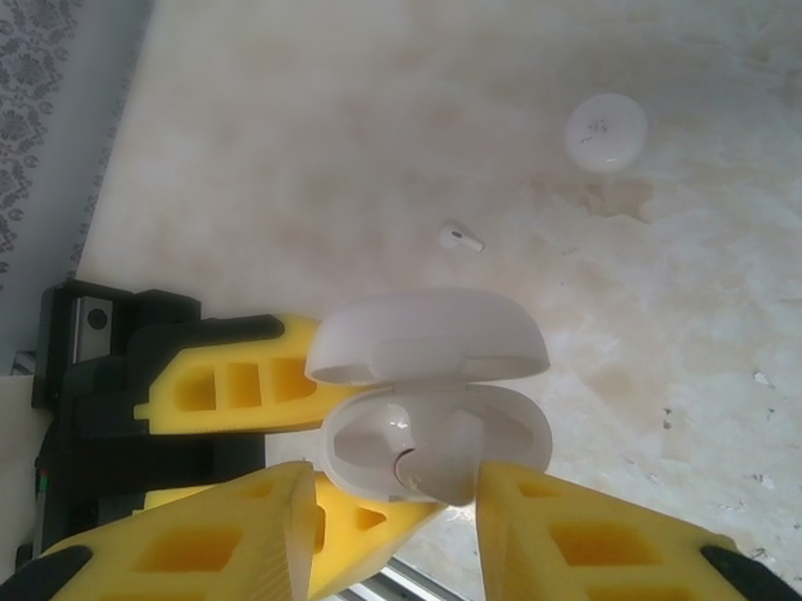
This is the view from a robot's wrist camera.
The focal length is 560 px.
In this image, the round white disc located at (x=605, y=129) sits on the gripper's right.
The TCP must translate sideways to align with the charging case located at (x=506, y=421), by 0.021 m to the right.
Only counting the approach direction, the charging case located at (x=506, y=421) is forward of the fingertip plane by 0.014 m.
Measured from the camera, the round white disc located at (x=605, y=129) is 0.334 m away.
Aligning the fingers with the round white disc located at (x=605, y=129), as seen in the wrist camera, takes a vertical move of 0.008 m up.
